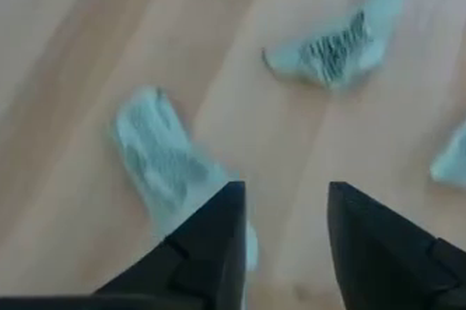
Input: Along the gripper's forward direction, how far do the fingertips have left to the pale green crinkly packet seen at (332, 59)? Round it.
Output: 8cm
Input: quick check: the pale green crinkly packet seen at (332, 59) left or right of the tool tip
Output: right
